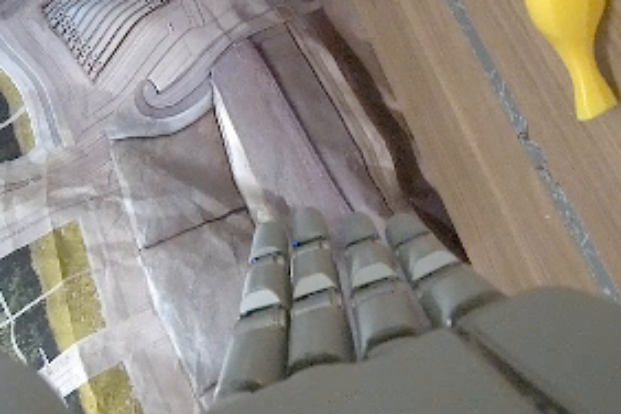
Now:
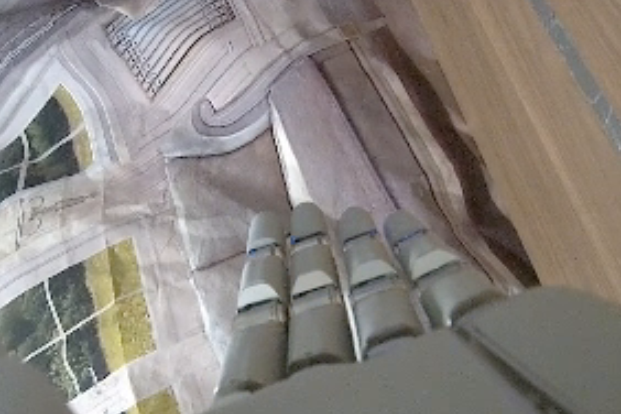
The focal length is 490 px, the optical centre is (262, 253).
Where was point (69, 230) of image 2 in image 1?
[13, 214]
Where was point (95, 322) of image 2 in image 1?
[44, 304]
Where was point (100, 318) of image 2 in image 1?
[48, 299]
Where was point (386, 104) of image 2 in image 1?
[322, 84]
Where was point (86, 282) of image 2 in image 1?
[33, 265]
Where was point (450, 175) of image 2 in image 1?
[382, 150]
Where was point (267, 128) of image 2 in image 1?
[210, 109]
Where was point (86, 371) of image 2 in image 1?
[36, 351]
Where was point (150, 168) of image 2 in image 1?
[94, 150]
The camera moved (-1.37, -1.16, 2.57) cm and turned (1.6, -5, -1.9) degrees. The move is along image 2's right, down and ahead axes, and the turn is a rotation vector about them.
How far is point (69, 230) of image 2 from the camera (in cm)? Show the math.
Same point in image 1: (13, 214)
Lens distortion: small
Without the rotation = (13, 214) rotated by (-1.6, 5, 1.9) degrees = (66, 222)
Disparity in y = 222 - 230 = -8 px, too small to triangulate
Depth by eye ~ 67.5 cm
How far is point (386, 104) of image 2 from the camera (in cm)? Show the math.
Same point in image 1: (322, 84)
Lens distortion: small, but non-square pixels can throw off triangulation
Depth by eye ~ 61.2 cm
